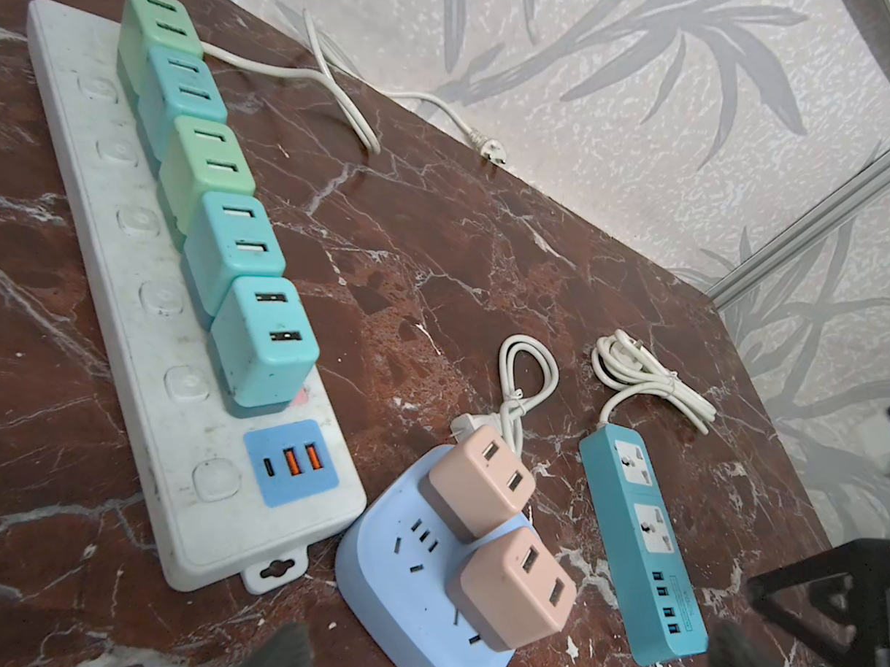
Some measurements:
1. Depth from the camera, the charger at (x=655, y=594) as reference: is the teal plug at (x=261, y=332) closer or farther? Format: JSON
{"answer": "closer"}
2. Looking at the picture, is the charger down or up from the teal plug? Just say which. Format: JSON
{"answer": "down"}
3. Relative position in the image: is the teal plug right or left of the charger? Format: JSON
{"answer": "left"}
